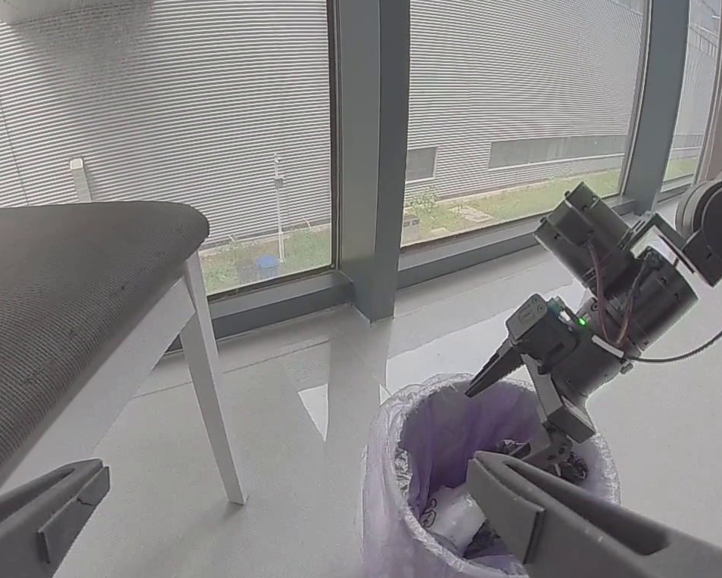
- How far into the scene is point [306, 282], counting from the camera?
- Maybe 90.0 cm.
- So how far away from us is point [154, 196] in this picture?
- It's about 66.0 cm away.
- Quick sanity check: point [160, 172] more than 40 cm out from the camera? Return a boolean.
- True
